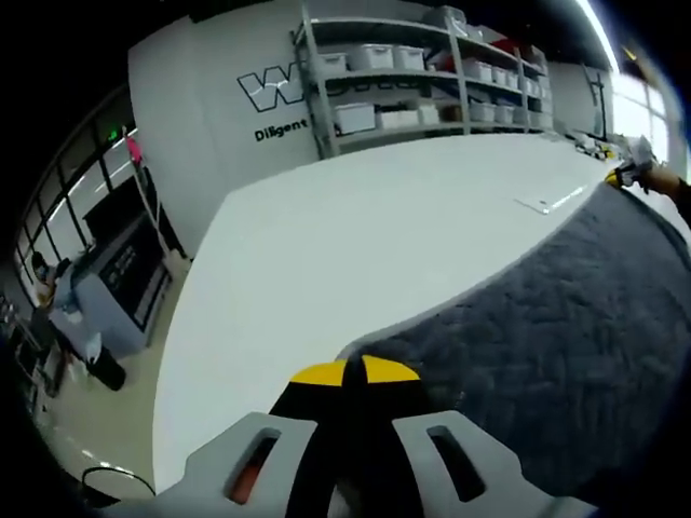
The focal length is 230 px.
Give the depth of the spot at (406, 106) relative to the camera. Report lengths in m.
2.236
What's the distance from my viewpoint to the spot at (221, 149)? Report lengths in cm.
179.6
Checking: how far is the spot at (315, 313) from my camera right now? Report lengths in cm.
16.5
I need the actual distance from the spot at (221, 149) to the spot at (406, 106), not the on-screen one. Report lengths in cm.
211.2
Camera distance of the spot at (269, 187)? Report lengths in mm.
537
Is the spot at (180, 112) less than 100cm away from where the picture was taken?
No
